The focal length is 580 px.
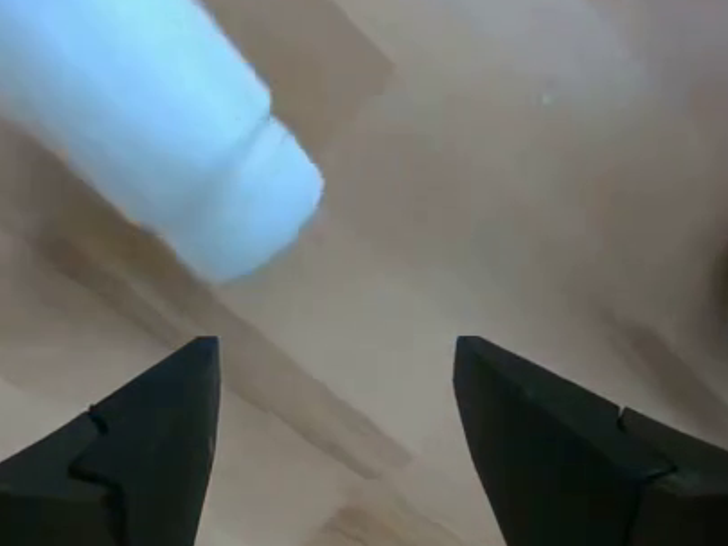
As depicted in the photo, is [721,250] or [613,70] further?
[721,250]

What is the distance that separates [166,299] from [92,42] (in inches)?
2.89

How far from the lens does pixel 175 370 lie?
8.6cm

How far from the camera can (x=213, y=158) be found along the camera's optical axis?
11.6cm

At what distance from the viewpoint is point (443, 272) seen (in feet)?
0.544

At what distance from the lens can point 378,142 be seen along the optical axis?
15.3 centimetres

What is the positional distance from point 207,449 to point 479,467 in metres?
0.045

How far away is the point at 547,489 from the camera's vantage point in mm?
80

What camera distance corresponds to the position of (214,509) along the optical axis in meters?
0.173

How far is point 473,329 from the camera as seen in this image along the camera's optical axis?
0.172m

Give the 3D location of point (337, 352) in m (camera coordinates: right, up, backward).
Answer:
(-0.008, -0.023, -0.166)

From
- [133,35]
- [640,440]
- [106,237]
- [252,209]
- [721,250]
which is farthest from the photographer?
[721,250]

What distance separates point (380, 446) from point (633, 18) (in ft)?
0.442

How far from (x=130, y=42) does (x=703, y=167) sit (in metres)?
0.153

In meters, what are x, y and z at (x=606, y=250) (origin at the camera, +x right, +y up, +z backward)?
(0.068, 0.006, -0.173)

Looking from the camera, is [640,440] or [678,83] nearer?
[640,440]

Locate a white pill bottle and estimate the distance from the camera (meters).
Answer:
(128, 110), 0.103 meters

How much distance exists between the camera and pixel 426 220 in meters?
0.161
